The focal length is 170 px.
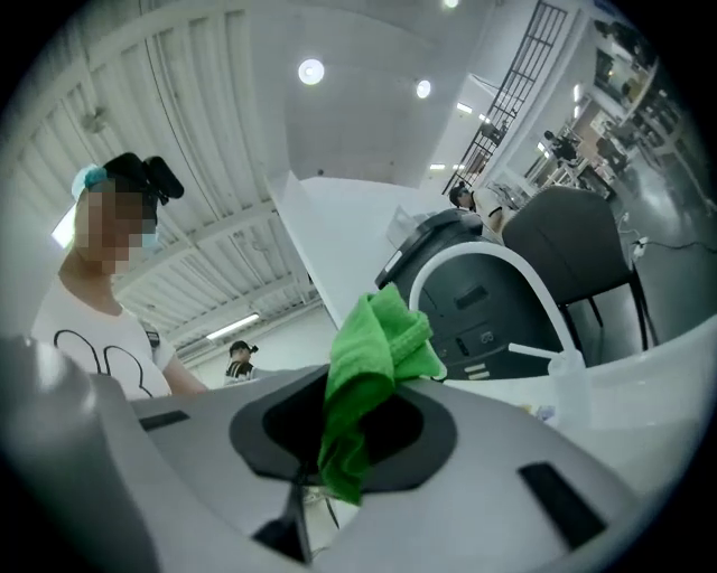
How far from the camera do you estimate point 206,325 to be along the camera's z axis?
2.66 metres

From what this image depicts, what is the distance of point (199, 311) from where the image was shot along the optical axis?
256.6 cm

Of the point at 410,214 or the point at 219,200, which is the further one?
the point at 410,214

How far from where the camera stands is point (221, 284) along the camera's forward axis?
240.3cm

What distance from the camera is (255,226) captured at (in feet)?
6.27

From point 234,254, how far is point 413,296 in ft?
8.23

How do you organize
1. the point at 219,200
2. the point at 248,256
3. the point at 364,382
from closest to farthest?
the point at 364,382 → the point at 219,200 → the point at 248,256

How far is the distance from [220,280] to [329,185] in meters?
2.41

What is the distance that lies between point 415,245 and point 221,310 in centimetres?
344.8

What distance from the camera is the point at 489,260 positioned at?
1.619ft

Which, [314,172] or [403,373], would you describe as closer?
[403,373]

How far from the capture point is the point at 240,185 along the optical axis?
137.7cm

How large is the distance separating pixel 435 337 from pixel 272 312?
3.88 meters

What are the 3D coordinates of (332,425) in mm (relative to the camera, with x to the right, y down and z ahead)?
(-10, 77, 76)

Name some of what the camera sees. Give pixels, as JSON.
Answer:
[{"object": "cloth", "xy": [375, 359]}]

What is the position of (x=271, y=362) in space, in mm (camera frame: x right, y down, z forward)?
(-1743, 1716, 3391)

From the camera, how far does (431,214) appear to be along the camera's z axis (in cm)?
253.7

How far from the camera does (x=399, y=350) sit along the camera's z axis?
84mm
